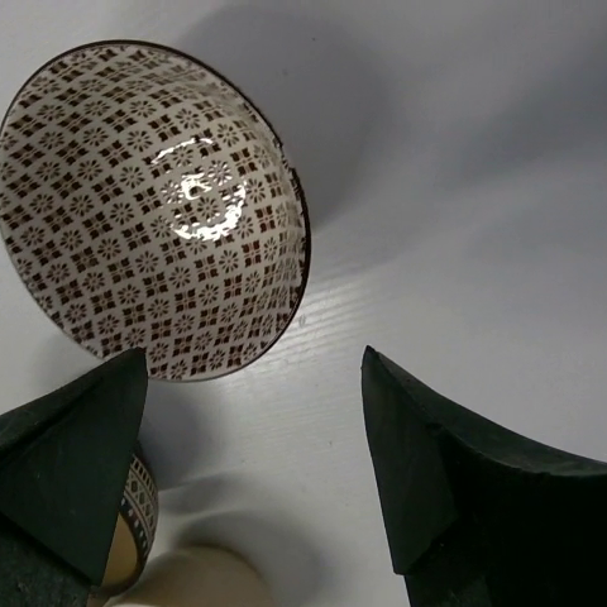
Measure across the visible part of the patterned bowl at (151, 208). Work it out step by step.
True span ≈ 11.5 cm
Edges: (71, 51), (231, 371)
Span in the image = sqrt((231 - 71)^2 + (371 - 51)^2) = 358 px
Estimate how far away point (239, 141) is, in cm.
19.8
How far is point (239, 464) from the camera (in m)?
0.286
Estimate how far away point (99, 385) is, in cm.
11.2
